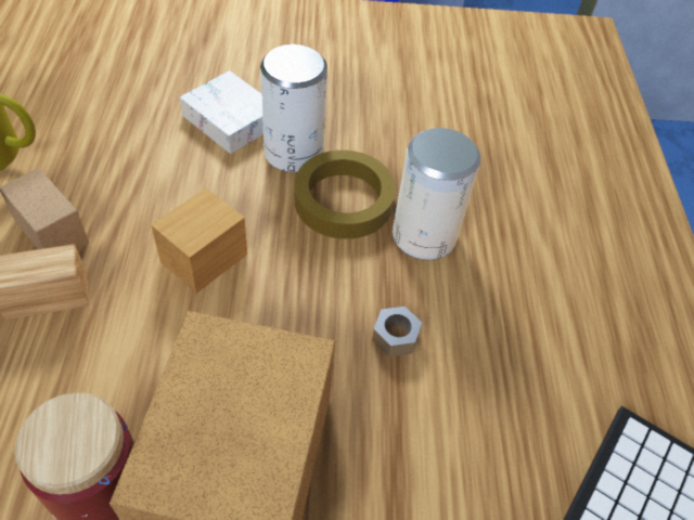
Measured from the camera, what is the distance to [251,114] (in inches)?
30.02

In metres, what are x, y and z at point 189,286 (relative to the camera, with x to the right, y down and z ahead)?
(-0.149, 0.025, 0.649)

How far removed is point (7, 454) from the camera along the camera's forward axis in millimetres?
542

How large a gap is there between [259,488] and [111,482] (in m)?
0.094

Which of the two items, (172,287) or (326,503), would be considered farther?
(172,287)

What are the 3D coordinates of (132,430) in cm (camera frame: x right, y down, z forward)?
(-17.5, 13.9, 56.1)

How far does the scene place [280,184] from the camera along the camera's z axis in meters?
0.739

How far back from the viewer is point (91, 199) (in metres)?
0.709

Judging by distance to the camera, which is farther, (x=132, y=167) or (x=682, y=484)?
(x=132, y=167)

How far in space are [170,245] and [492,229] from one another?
0.328m

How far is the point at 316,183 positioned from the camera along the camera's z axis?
74.2 cm

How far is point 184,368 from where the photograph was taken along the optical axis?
0.487m

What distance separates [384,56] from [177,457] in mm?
611

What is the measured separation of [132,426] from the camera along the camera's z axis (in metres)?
0.563

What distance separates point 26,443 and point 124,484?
6.5cm

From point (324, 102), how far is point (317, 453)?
13.69 inches

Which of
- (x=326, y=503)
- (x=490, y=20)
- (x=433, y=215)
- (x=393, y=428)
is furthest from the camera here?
(x=490, y=20)

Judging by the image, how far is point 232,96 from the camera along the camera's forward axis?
778 mm

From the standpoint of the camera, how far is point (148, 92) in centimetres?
81.6

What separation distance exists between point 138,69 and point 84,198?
0.216 metres

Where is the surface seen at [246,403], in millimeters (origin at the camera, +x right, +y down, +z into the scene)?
(-69, 99, 474)

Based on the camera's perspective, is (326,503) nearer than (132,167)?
Yes

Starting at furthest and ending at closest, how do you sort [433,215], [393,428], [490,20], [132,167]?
[490,20], [132,167], [433,215], [393,428]
